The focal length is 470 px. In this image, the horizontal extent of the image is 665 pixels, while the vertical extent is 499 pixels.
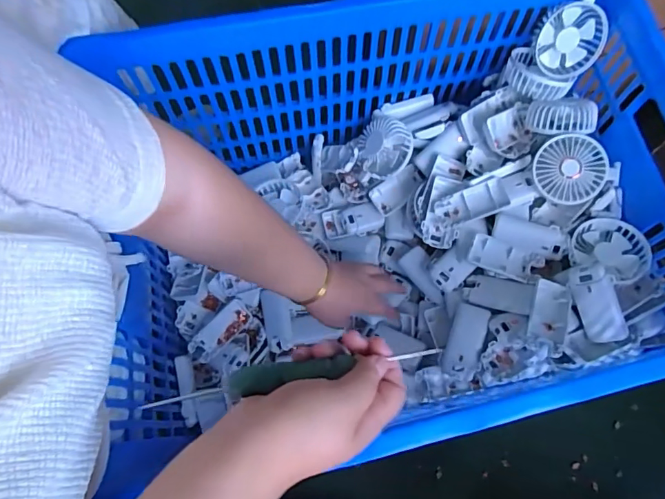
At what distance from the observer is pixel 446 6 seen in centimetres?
54.1

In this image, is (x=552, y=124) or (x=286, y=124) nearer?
(x=552, y=124)

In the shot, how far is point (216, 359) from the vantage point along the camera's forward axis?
2.222 ft

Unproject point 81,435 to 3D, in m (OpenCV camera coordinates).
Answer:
(-0.144, 0.108, 0.280)

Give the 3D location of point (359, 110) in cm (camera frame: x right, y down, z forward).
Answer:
(4.2, -20.2, 69.5)

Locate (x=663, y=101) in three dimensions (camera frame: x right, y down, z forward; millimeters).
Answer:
(368, -163, 506)

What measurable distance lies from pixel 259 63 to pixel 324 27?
8.9 centimetres

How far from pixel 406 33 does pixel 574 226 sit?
0.317 m

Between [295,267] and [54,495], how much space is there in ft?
0.911

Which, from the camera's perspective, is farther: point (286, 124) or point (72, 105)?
point (286, 124)

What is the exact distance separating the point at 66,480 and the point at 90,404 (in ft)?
0.143

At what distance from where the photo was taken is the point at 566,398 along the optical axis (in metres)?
0.384

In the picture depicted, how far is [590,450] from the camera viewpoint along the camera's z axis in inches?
27.56

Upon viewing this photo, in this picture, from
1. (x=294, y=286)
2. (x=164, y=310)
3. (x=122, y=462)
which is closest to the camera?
(x=122, y=462)

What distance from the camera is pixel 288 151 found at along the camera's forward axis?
0.759 m

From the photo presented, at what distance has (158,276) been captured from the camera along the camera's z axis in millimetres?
642

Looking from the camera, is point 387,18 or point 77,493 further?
point 387,18

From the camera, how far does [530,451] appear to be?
70.6cm

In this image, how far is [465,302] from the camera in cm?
60.2

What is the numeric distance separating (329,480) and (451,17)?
64.6cm

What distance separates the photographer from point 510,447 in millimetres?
712

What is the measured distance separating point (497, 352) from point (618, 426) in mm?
315

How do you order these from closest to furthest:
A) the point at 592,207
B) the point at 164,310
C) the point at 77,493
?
1. the point at 77,493
2. the point at 592,207
3. the point at 164,310
